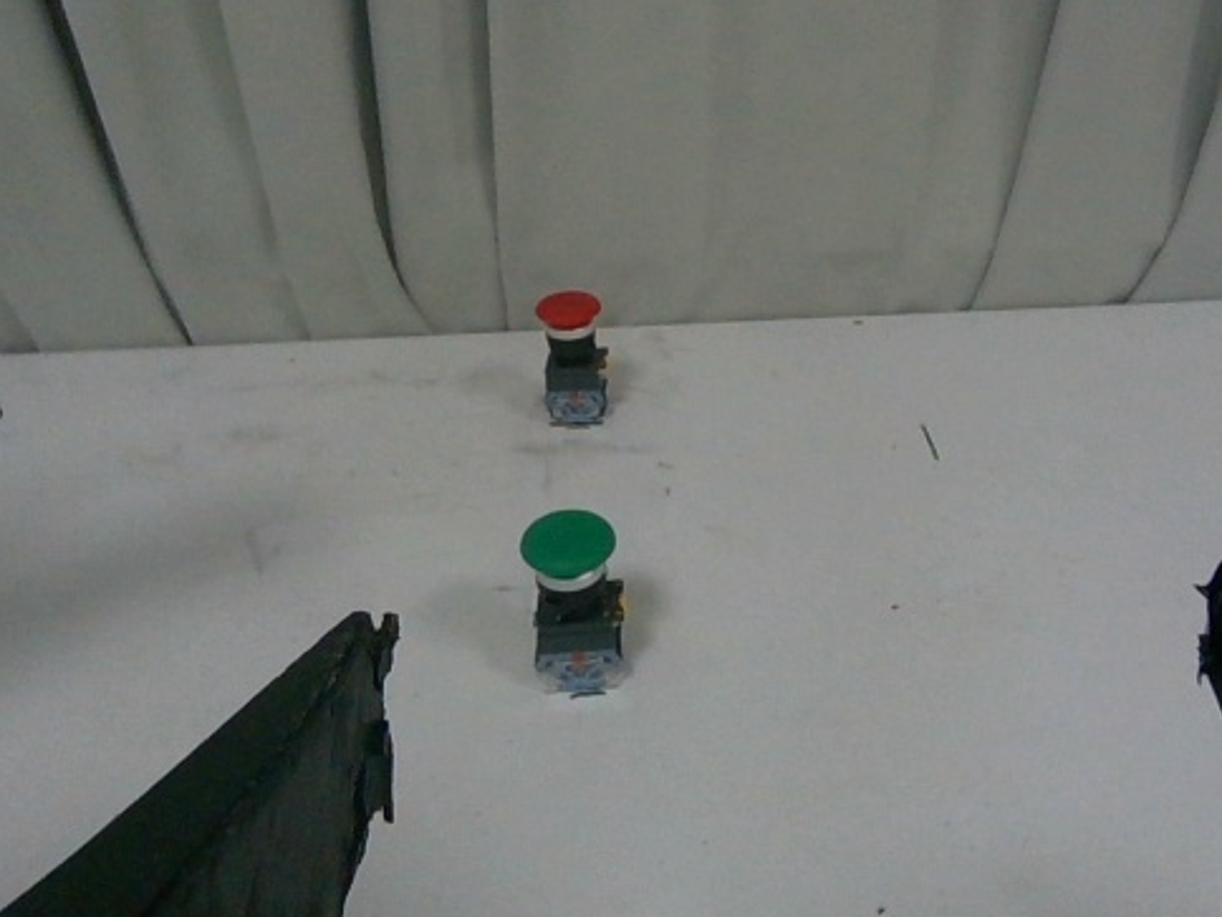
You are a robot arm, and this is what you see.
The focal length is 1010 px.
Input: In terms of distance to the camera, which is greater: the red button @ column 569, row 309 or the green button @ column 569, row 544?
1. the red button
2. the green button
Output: 1.
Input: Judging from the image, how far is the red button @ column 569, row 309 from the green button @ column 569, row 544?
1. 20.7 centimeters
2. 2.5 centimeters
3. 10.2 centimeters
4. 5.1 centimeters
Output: 1.
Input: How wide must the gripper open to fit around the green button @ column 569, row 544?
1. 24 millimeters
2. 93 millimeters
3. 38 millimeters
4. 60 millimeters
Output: 3.
